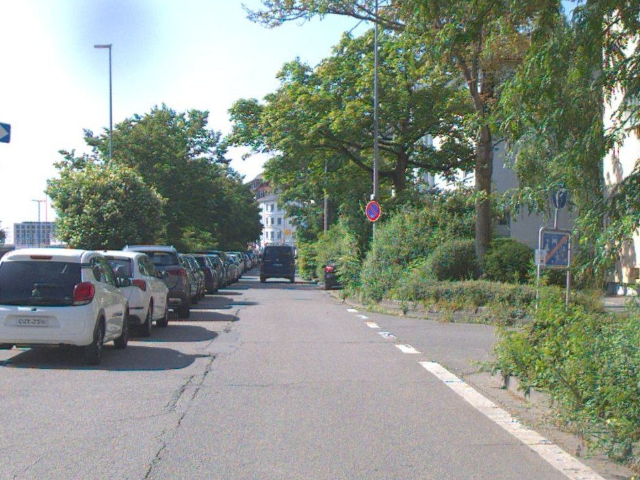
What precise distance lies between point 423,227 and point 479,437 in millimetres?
22196

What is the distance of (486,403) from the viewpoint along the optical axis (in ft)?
36.1

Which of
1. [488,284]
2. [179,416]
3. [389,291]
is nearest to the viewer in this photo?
[179,416]

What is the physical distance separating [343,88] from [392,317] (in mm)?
11726

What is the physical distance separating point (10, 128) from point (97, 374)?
5.41 m

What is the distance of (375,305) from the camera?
30.0m

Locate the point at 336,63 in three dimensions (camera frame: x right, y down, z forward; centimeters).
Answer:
(57, -576, 3688)

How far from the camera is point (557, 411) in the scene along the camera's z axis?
10129 mm

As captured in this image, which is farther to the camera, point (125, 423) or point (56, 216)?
point (56, 216)

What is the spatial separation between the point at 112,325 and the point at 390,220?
19559 mm

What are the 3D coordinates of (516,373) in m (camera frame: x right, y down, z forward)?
(2.23, 1.44, 12.21)

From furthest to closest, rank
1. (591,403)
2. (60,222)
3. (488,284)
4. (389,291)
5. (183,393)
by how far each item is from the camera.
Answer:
(60,222) → (389,291) → (488,284) → (183,393) → (591,403)

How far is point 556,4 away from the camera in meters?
11.2

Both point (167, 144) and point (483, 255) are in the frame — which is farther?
point (167, 144)

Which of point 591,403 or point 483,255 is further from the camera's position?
point 483,255

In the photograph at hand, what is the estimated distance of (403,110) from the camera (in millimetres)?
37878

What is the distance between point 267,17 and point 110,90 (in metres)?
22.5

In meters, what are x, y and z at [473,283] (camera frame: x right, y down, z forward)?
(3.65, 1.00, 25.55)

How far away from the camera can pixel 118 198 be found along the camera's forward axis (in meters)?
32.8

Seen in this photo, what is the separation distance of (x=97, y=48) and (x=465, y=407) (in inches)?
1565

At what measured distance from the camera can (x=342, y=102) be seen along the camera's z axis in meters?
38.5

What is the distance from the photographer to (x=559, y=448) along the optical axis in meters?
8.49

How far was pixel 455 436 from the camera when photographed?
8.92 metres
